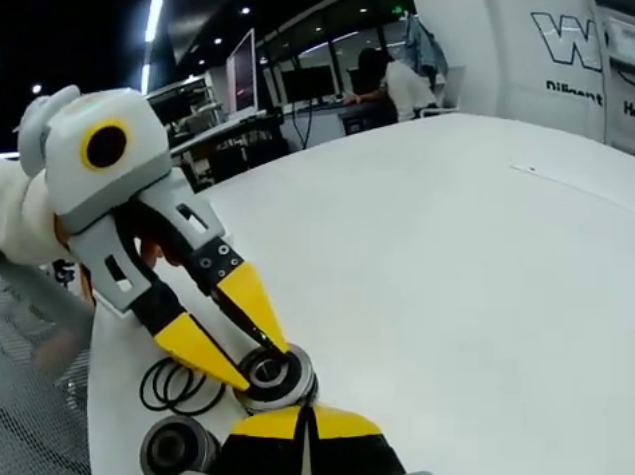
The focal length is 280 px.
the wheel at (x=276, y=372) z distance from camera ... 4.8 inches
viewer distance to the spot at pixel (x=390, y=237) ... 9.7 inches
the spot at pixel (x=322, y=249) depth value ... 9.9 inches
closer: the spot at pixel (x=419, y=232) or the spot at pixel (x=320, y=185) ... the spot at pixel (x=419, y=232)
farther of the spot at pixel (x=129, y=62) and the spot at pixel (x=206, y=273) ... the spot at pixel (x=129, y=62)
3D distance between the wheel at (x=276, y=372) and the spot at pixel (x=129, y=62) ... 197.0 inches
